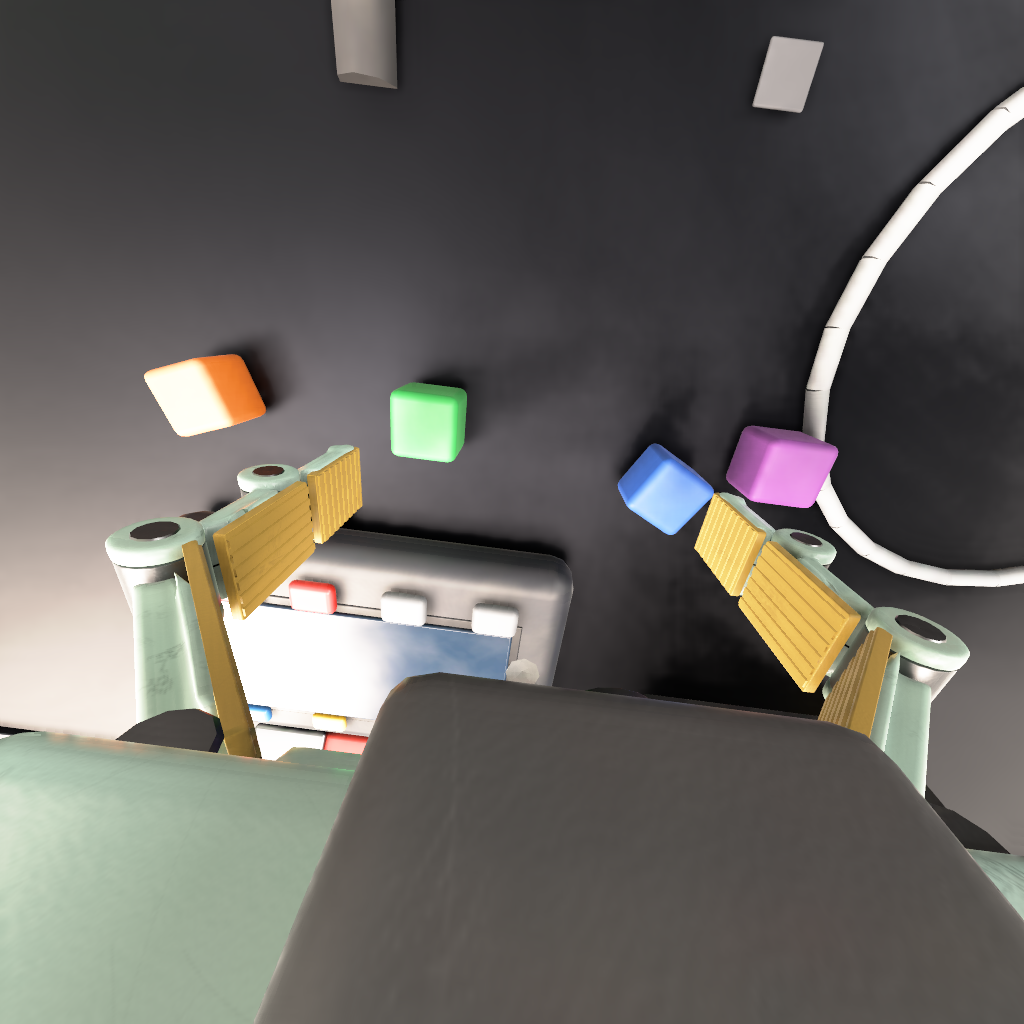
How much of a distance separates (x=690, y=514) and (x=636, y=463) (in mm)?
48

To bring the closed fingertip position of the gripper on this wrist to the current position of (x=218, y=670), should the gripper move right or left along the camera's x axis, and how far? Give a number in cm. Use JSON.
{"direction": "left", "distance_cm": 6.6}

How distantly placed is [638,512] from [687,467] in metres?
0.04

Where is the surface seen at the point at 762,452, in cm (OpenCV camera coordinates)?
(14.7, -3.5, 23.4)

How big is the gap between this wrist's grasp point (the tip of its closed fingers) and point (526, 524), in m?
0.10

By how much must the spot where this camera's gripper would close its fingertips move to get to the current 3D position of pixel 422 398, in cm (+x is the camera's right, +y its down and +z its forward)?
(-6.1, -5.7, 2.1)

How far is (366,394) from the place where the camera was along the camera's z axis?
10.45 inches

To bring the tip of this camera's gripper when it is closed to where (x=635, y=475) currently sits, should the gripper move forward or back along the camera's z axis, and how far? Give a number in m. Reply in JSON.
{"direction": "forward", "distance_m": 0.054}

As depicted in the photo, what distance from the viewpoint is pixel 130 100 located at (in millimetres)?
207

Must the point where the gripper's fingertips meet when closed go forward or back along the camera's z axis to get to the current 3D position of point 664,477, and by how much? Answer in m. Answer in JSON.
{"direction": "forward", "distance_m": 0.032}

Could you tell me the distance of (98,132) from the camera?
21.3cm

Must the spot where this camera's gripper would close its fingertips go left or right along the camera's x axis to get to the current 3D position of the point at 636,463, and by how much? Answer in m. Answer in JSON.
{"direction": "right", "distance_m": 0.073}

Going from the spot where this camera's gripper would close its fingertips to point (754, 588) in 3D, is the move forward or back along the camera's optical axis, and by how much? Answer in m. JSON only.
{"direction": "back", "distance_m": 0.048}

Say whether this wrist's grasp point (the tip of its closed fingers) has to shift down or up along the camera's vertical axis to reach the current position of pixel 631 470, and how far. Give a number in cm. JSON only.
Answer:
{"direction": "up", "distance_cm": 2.1}

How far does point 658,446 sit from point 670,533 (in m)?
0.06

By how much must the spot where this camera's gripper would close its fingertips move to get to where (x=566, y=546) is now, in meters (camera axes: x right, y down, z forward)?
(0.032, 0.034, 0.102)

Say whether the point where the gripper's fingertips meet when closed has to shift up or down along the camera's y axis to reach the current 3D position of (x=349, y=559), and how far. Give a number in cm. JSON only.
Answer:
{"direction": "down", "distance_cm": 4.0}

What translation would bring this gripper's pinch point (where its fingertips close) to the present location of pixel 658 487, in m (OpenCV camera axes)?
(0.078, -0.008, 0.035)

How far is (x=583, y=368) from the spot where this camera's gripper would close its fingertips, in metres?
0.10

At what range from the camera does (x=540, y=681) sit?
1.016ft
